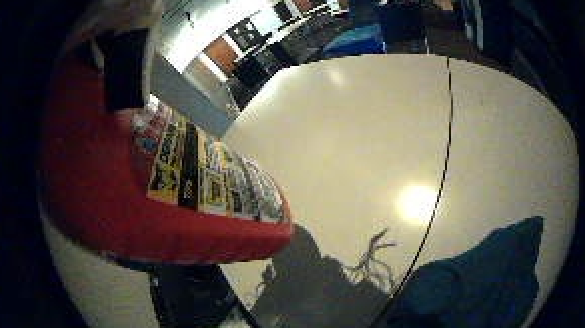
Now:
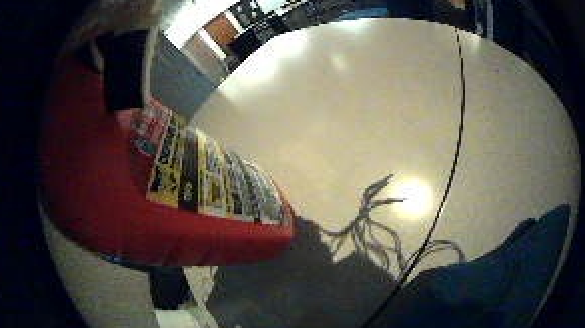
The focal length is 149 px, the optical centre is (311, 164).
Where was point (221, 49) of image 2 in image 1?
[222, 71]
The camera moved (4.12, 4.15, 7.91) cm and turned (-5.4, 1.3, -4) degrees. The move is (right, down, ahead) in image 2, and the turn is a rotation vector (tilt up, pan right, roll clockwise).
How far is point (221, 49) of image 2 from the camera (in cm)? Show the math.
Match in image 1: (222, 71)
Lens distortion: too large to triangulate
Depth by eye ≈ 311.0 cm
